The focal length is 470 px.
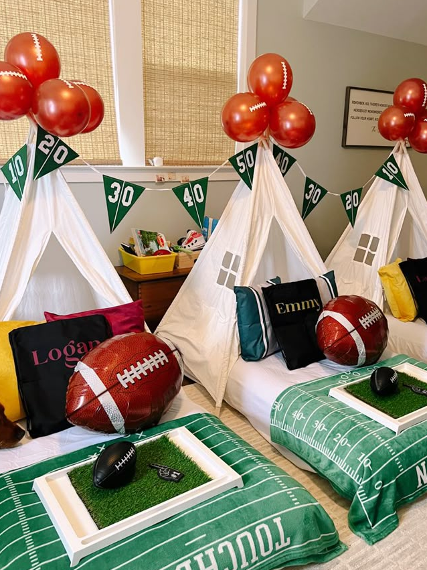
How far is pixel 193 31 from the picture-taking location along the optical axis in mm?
3522

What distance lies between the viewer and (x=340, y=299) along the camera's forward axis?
8.06 ft

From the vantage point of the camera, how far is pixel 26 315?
2541mm

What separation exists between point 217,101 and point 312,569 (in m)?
3.29

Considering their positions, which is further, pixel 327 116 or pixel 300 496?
pixel 327 116

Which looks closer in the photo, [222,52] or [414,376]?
[414,376]

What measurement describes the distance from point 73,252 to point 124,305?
15.6 inches

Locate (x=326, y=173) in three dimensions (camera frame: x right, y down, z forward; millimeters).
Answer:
(1063, -1048, 4381)

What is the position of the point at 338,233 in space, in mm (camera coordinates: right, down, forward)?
(1256, -516, 4653)

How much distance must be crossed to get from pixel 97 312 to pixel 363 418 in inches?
51.3

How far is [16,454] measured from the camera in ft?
5.87

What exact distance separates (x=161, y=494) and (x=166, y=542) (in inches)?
6.8

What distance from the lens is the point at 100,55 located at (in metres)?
3.19

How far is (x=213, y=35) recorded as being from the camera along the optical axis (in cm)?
361

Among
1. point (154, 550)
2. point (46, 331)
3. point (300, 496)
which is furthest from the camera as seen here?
point (46, 331)

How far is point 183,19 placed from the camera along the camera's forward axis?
346 cm

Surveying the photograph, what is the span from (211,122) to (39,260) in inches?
79.4

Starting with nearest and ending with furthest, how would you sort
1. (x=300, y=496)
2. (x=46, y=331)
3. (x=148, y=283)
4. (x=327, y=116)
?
(x=300, y=496), (x=46, y=331), (x=148, y=283), (x=327, y=116)

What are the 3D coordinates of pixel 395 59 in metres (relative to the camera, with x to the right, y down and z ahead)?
(1.77, -2.19, 4.50)

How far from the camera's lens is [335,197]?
4.52 metres

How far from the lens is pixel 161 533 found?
139 centimetres

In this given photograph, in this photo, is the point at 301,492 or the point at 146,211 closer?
the point at 301,492

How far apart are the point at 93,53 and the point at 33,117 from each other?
50.5 inches
